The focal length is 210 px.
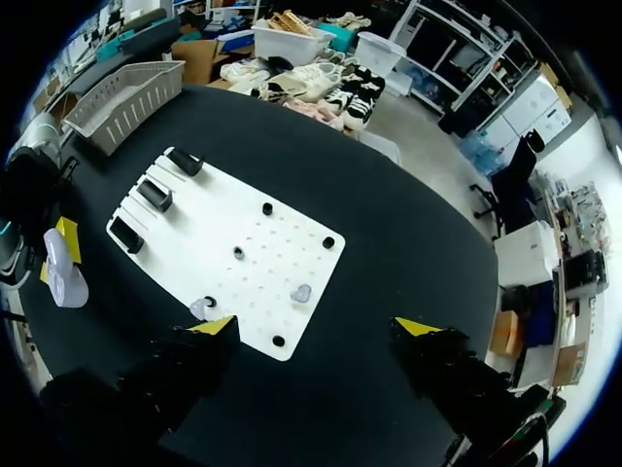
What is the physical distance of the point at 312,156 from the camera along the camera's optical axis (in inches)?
11.40

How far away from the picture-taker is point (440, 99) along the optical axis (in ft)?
6.160

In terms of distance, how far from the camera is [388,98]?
1923 mm

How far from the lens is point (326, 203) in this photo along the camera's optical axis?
0.267 metres

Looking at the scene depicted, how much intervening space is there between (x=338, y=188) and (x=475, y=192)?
2.370m

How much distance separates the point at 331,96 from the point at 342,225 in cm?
68.4

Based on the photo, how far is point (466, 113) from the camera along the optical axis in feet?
5.686

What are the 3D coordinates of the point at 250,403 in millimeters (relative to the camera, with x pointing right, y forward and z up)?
(-72, 167, -175)

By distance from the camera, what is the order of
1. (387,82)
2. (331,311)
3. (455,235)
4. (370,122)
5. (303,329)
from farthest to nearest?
(370,122)
(387,82)
(455,235)
(331,311)
(303,329)

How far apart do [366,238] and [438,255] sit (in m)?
0.138

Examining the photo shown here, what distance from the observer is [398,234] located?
0.281 meters

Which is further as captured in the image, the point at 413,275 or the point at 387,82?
the point at 387,82

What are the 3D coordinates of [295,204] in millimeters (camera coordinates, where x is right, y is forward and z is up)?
(-25, 256, 50)

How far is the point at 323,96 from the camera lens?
2.260 ft

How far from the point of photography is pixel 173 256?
0.191 m

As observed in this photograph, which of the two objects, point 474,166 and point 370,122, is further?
point 474,166

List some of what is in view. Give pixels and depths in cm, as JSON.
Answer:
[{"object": "earbuds", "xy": [302, 292], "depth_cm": 18.5}, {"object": "flat white perforated board", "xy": [229, 258], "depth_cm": 20.7}]
